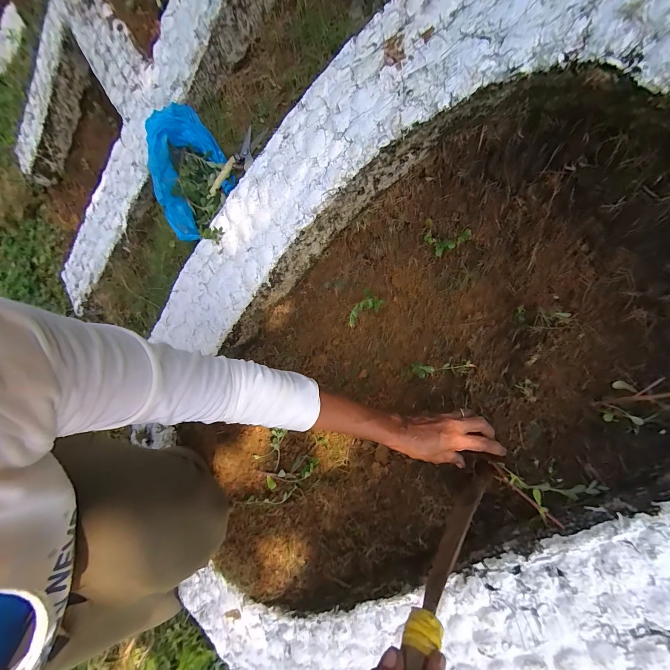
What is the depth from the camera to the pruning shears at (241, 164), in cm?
61.6
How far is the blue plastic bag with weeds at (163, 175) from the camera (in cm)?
57.7
